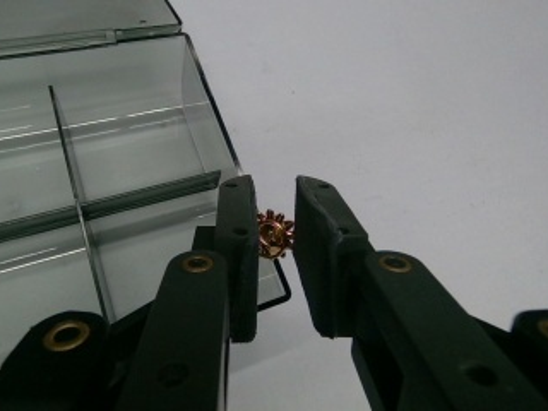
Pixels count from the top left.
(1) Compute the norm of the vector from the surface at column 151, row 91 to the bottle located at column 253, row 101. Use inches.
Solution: not in the image
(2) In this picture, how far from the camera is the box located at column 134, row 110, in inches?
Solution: 7.3 in
